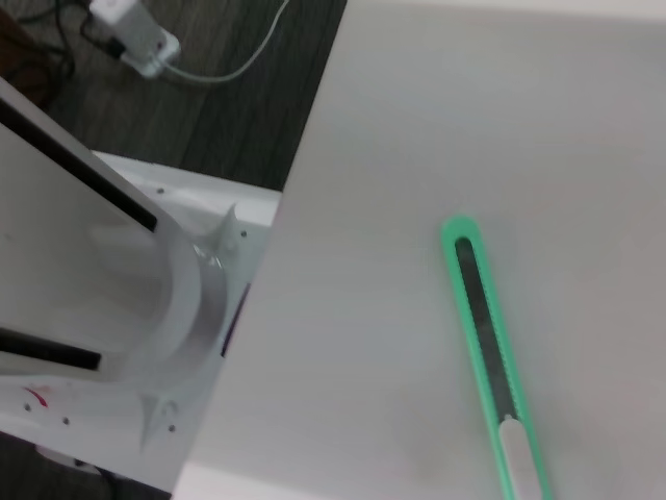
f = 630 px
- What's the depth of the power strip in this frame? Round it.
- 110 centimeters.
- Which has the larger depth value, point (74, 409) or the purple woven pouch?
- Not visible.
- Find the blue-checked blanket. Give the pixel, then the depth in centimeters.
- No blue-checked blanket visible.
